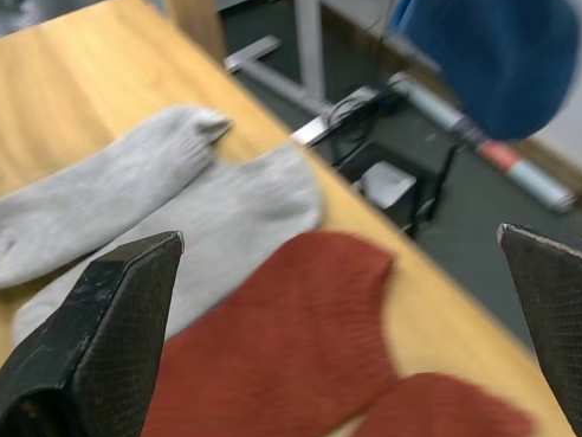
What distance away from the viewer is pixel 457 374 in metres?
0.229

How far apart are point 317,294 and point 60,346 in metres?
0.204

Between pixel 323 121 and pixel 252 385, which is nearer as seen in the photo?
pixel 252 385

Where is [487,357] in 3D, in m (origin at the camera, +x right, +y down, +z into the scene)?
(0.100, 0.070, 0.234)

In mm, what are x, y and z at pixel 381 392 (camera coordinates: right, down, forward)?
(45, 85, 229)

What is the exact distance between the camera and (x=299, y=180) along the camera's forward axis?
0.991 feet

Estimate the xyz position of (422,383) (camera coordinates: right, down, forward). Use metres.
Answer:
(0.064, 0.080, 0.227)

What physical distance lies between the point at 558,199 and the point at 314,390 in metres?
1.026

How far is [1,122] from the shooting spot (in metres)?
0.400

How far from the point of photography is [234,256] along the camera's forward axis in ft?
0.921

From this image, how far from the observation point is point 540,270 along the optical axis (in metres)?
0.089

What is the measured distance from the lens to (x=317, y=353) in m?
0.243

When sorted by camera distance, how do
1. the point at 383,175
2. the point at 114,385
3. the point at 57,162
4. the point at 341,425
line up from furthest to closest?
1. the point at 383,175
2. the point at 57,162
3. the point at 341,425
4. the point at 114,385

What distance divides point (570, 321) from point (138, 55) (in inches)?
17.35

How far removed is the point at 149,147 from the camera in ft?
1.108

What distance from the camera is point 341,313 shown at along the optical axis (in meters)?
0.254

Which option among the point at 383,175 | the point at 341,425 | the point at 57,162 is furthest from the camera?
the point at 383,175

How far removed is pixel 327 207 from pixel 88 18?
371 millimetres

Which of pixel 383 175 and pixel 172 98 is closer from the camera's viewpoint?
pixel 172 98

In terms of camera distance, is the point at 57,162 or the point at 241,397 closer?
the point at 241,397

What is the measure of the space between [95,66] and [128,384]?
1.393 ft

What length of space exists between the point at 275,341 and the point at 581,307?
0.189m

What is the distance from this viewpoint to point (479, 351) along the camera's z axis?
0.236m
